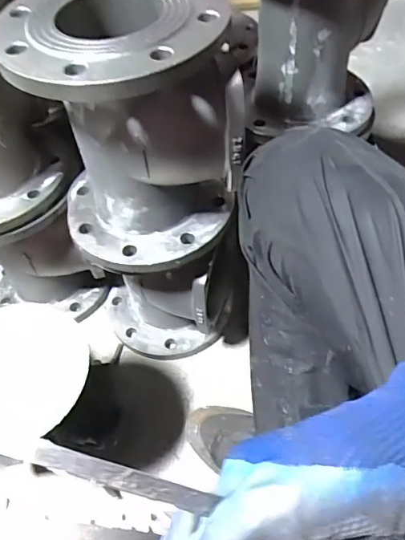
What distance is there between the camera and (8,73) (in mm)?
379

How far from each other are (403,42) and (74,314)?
1.217m

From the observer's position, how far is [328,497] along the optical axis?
19.5cm

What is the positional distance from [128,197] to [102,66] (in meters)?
0.173

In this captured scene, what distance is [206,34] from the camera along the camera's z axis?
38.6cm

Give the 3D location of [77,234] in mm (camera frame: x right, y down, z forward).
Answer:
(-150, -42, 567)

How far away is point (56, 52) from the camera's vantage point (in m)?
0.377

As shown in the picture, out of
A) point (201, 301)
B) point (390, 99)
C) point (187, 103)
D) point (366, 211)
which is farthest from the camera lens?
point (390, 99)

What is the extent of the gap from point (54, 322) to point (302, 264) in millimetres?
298

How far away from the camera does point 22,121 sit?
0.584 metres

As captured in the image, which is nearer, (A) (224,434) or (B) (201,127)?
(B) (201,127)

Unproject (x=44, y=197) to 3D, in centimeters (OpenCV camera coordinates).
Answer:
(-20.4, -9.4, 61.1)

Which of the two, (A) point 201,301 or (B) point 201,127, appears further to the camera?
(A) point 201,301

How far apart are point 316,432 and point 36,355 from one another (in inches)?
15.01

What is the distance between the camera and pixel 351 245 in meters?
0.379

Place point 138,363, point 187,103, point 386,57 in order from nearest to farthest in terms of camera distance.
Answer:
point 187,103 → point 138,363 → point 386,57

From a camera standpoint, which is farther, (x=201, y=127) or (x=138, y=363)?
(x=138, y=363)

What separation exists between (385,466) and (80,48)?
35.5cm

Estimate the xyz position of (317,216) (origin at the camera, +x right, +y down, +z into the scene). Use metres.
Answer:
(0.094, -0.044, 0.389)

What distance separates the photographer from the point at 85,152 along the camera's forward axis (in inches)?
19.73

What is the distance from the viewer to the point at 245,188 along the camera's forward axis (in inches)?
17.01

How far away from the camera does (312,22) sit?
57.6cm

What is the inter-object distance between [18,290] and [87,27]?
48.0cm
